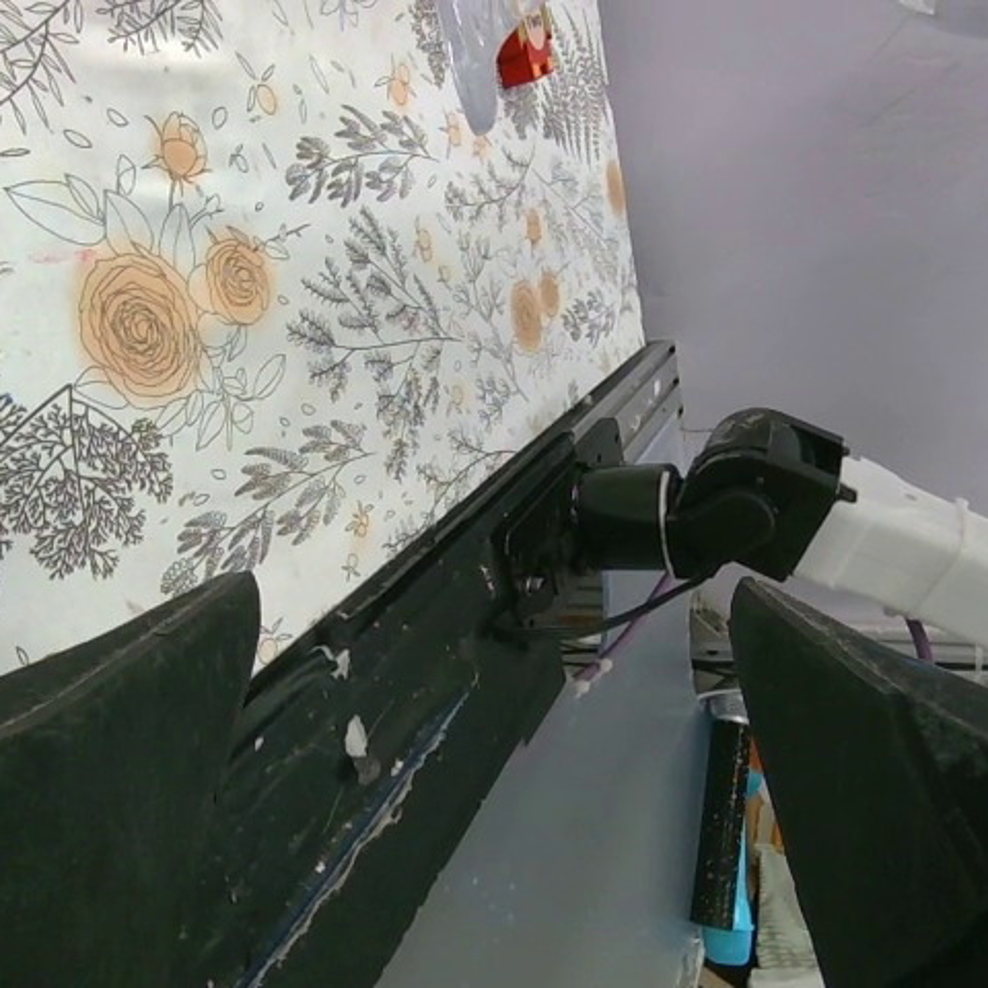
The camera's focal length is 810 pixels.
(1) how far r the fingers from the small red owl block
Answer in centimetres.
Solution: 37
